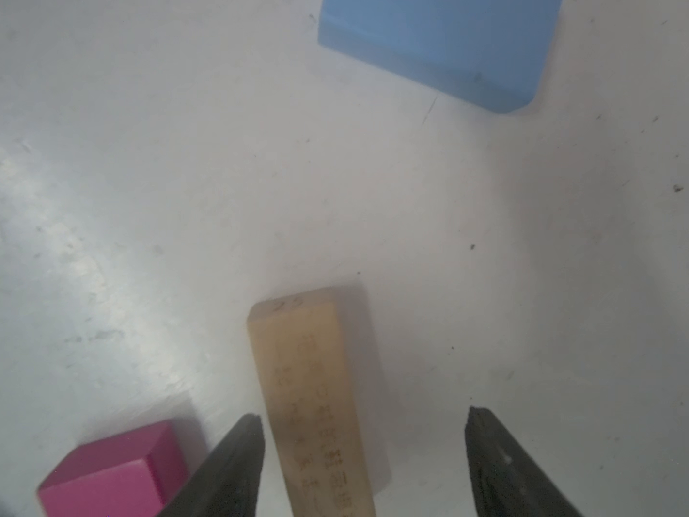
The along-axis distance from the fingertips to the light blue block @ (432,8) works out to 1.3 inches.
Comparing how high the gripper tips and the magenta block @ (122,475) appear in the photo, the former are higher.
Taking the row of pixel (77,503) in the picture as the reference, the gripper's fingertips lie above it.
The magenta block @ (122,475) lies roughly 2.4 inches from the fingertips.
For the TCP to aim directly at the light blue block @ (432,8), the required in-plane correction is 0.8 inches to the right and 3.8 inches up.
